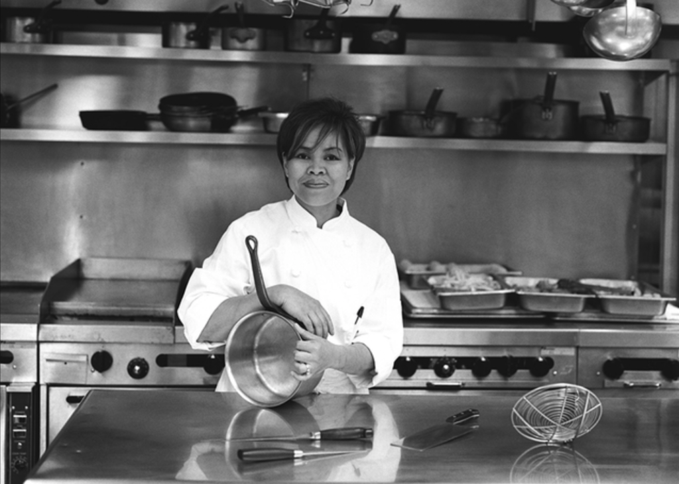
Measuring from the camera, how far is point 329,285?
2758 millimetres

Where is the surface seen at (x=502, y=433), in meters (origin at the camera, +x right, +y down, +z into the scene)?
(0.36, 0.42, 2.06)

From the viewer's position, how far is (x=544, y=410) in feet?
6.61

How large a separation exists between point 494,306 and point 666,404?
4.32 feet

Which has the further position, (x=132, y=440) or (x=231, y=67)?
(x=231, y=67)

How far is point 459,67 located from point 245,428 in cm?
265

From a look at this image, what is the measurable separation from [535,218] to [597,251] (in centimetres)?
33

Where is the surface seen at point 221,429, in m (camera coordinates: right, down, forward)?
(-0.26, 0.41, 2.04)

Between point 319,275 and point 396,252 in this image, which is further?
point 396,252

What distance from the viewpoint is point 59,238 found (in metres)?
4.25

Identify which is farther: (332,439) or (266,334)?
(266,334)

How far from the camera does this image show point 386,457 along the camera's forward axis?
1.86 metres

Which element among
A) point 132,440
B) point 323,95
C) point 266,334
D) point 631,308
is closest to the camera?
point 132,440

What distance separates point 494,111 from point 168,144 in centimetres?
151

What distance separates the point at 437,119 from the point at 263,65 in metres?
0.88

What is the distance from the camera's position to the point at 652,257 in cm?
424

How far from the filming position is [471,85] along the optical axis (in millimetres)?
4324

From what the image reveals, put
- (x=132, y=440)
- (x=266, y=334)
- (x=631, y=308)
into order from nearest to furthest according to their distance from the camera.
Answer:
1. (x=132, y=440)
2. (x=266, y=334)
3. (x=631, y=308)

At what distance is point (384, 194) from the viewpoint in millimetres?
4328

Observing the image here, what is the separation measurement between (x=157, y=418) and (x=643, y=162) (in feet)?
9.70

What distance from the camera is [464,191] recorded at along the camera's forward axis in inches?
171

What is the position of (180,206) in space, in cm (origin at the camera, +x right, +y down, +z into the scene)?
(-73, -16, 427)

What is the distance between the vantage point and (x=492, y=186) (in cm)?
434
